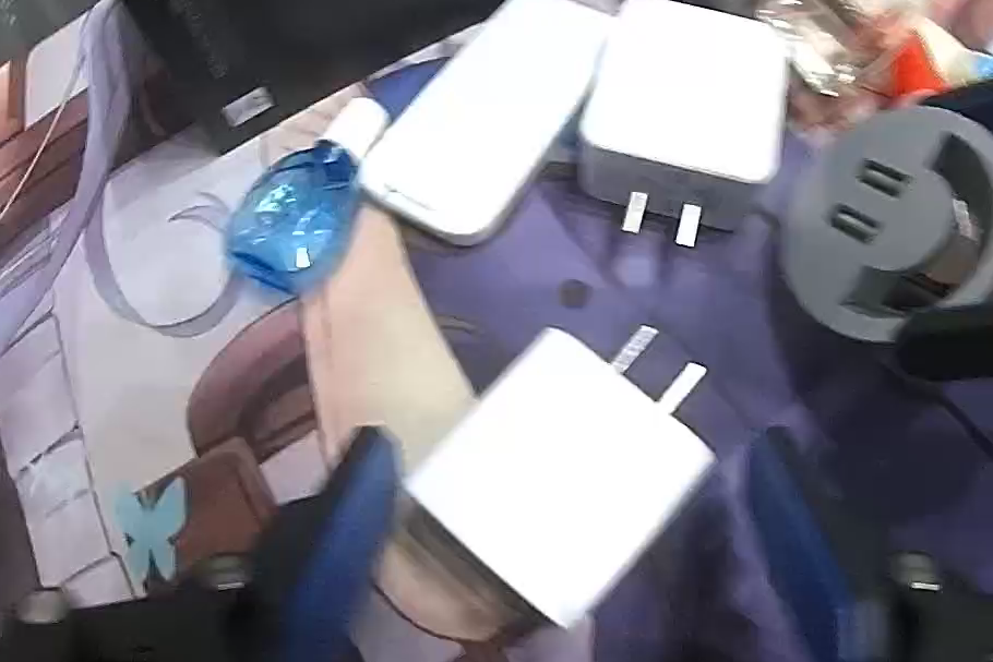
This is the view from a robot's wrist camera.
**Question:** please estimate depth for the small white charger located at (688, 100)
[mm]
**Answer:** approximately 153 mm

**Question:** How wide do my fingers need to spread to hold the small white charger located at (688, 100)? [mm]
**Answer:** approximately 46 mm

